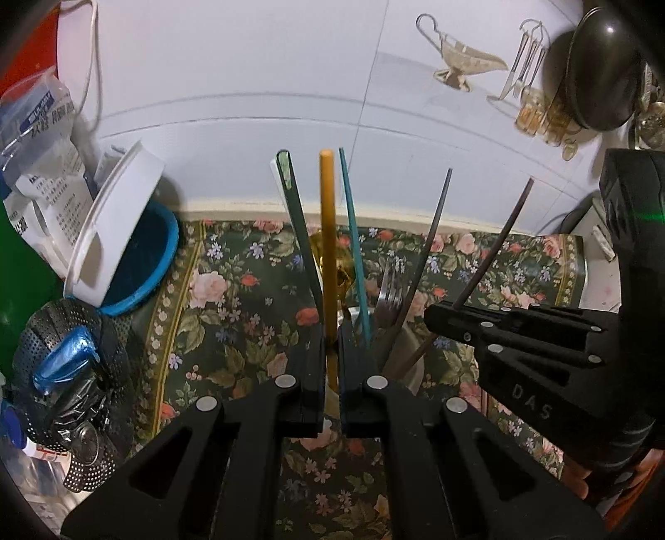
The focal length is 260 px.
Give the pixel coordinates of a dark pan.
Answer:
(598, 71)

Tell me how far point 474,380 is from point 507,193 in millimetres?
309

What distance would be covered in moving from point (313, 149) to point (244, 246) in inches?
6.39

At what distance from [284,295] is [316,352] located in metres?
0.22

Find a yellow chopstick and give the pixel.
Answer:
[326,216]

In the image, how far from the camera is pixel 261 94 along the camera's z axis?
22.3 centimetres

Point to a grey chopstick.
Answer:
[429,239]

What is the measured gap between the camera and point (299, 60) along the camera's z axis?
197 mm

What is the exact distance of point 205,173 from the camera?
29.1 centimetres

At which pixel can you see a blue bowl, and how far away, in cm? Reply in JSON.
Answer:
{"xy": [137, 258], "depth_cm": 27.8}

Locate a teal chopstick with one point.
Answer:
[353, 241]

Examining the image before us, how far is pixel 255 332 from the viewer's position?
273 mm

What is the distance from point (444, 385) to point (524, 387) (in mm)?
236

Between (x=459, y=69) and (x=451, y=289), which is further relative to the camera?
(x=451, y=289)

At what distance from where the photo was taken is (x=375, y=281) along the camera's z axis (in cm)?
34.7

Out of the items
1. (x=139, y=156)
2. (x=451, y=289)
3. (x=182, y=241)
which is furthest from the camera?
(x=451, y=289)

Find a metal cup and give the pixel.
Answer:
(410, 353)

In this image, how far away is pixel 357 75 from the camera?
215 mm

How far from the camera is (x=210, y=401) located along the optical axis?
6.6 centimetres

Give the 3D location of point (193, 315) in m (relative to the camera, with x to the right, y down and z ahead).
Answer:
(-0.167, 0.056, 0.269)

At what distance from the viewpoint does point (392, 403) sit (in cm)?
6.9

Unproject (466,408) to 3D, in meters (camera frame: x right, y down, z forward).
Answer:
(0.042, 0.044, 0.064)

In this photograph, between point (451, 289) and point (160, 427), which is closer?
point (160, 427)
